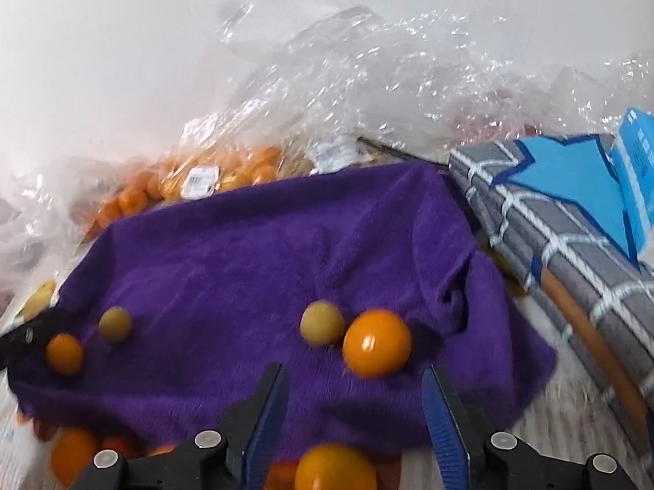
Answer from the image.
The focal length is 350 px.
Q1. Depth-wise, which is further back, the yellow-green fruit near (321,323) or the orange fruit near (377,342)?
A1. The yellow-green fruit is deeper.

